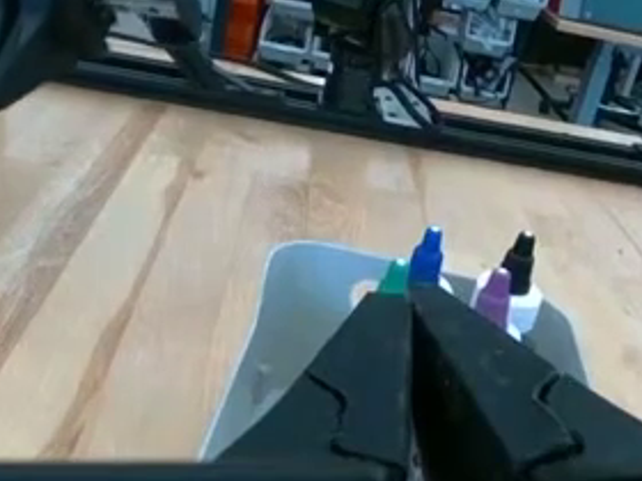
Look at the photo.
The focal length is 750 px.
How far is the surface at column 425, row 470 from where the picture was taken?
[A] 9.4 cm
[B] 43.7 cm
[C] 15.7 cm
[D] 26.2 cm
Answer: [A] 9.4 cm
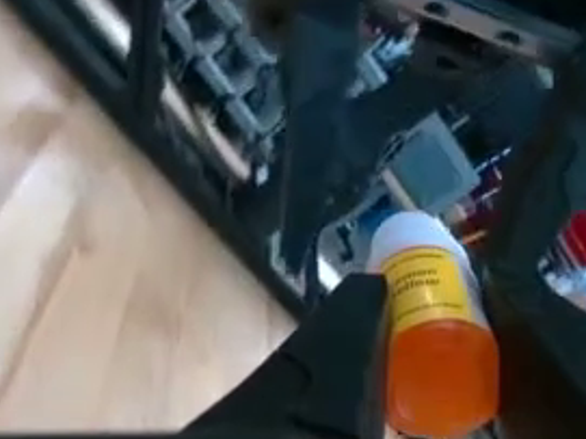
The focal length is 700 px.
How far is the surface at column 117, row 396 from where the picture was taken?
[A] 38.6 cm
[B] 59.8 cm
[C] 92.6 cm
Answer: [A] 38.6 cm
